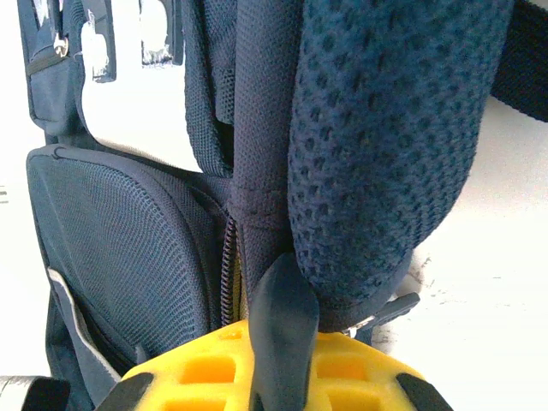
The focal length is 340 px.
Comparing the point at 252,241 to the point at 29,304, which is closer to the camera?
the point at 252,241

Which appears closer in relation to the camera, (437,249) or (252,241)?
(252,241)

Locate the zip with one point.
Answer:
(229,257)

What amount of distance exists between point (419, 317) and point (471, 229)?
40 mm

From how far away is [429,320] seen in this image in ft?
0.42

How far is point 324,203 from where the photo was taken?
63 millimetres

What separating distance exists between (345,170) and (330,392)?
0.127 ft

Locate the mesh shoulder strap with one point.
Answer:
(385,128)

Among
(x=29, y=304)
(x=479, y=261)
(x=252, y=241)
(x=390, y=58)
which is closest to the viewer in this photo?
(x=390, y=58)

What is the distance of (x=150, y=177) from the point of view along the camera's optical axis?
0.428ft

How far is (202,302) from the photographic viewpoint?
0.12m

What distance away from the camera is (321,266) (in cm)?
6.9

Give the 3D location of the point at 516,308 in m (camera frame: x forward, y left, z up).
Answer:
(0.107, -0.078, -0.032)

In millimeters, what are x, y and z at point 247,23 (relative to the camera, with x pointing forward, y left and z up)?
(64, 5, 35)

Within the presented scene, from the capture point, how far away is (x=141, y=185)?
0.13 meters

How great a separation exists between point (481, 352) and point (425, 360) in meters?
0.02

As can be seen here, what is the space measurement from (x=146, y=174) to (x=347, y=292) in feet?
0.31

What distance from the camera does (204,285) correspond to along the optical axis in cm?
11.8

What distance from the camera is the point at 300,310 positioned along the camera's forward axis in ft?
0.22
